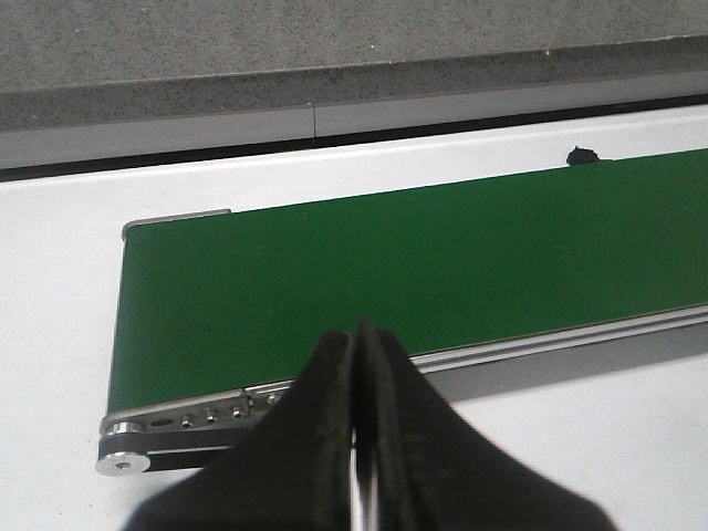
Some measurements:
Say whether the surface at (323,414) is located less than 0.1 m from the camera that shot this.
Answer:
Yes
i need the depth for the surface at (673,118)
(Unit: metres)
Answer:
0.618
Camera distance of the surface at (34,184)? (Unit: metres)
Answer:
0.534
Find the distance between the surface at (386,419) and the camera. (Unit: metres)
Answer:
0.075
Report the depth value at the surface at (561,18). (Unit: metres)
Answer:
0.577
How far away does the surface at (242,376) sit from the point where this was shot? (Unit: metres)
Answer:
0.320
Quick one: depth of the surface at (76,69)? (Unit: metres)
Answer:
0.499
